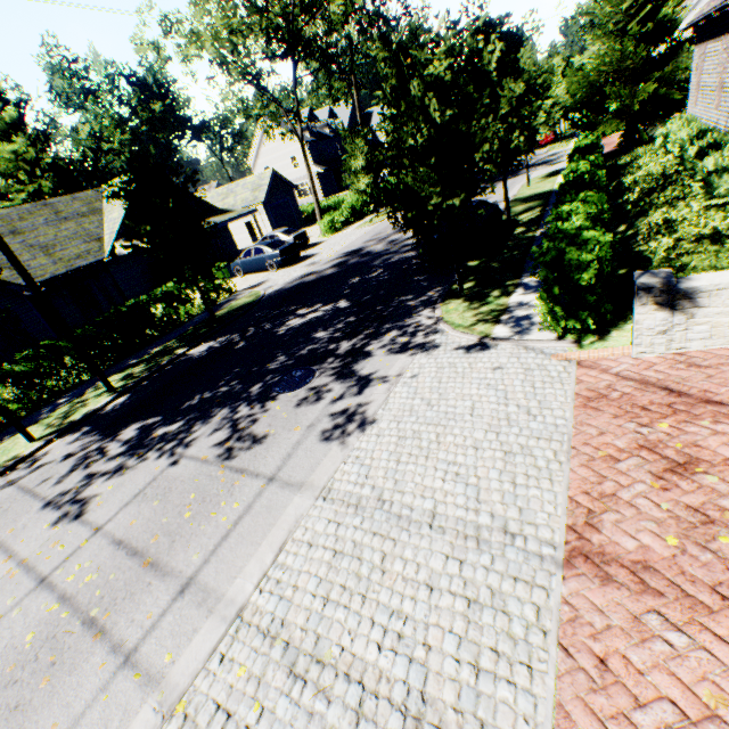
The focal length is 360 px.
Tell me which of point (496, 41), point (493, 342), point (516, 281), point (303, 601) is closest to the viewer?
point (303, 601)

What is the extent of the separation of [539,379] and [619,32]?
2126 cm

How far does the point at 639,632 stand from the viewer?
3.10 meters

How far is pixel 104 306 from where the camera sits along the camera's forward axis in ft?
75.5

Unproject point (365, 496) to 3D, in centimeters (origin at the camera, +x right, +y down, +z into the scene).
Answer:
(1, 189, 524)

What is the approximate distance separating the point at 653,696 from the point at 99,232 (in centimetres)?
3108

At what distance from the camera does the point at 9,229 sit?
21797 mm

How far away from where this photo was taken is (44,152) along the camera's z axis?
45562mm

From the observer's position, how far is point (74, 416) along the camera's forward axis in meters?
10.9

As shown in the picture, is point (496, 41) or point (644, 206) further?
point (496, 41)

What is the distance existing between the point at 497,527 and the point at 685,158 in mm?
12417

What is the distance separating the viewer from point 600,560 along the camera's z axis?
3688 mm

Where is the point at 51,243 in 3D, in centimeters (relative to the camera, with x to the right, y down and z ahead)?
(-1902, -738, 2217)

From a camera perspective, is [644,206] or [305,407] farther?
[644,206]

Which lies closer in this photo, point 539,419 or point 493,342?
point 539,419

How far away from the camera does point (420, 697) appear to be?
3191mm

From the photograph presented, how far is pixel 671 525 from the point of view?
12.1 feet

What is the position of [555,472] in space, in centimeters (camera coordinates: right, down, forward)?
(249, 141, 476)

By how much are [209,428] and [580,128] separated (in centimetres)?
2318

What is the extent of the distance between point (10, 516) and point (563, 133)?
5446 centimetres

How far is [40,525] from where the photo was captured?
22.8 feet

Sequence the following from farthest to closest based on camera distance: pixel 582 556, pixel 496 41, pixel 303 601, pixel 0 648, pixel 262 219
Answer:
1. pixel 262 219
2. pixel 496 41
3. pixel 0 648
4. pixel 303 601
5. pixel 582 556

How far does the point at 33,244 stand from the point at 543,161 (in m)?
35.4
